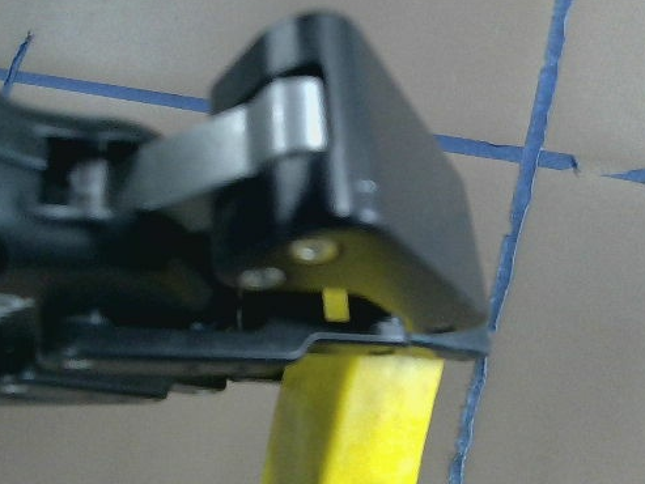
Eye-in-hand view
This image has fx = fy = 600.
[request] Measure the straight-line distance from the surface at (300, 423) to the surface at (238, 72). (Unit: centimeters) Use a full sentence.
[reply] distance from the surface at (300, 423) to the surface at (238, 72) is roughly 7.9 centimeters
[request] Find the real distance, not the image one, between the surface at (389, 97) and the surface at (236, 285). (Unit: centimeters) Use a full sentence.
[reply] The straight-line distance between the surface at (389, 97) and the surface at (236, 285) is 3.4 centimeters.
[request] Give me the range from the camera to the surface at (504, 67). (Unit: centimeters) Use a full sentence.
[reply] The range from the camera to the surface at (504, 67) is 37.2 centimeters.
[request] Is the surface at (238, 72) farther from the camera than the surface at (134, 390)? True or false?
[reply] false
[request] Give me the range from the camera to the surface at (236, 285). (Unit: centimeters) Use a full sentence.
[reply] The distance from the camera to the surface at (236, 285) is 8.3 centimeters.
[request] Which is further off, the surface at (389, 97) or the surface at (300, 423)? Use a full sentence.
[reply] Of the surface at (389, 97) and the surface at (300, 423), the one farther from the camera is the surface at (300, 423).
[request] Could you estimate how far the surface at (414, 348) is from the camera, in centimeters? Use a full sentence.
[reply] The distance from the camera to the surface at (414, 348) is 12.0 centimeters.
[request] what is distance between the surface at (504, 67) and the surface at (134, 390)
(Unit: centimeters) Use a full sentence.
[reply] Going straight from the surface at (504, 67) to the surface at (134, 390) covers 32.4 centimeters.
